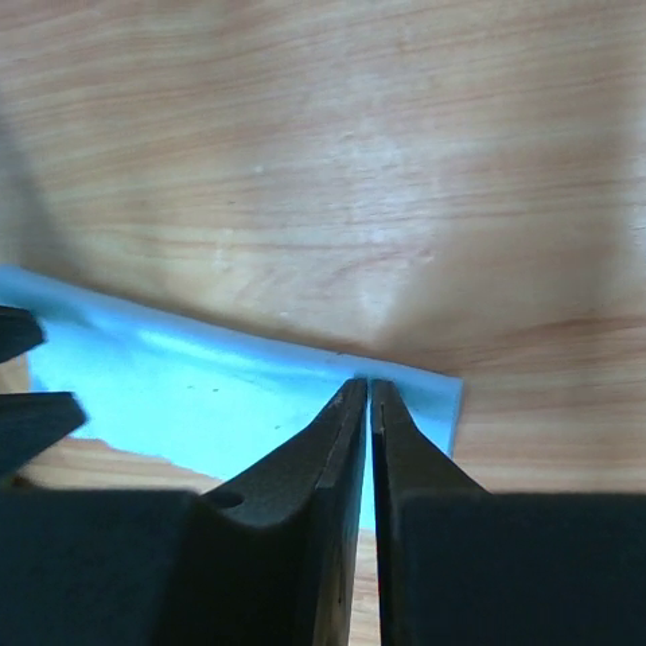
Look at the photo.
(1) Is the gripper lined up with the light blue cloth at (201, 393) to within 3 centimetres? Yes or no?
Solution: No
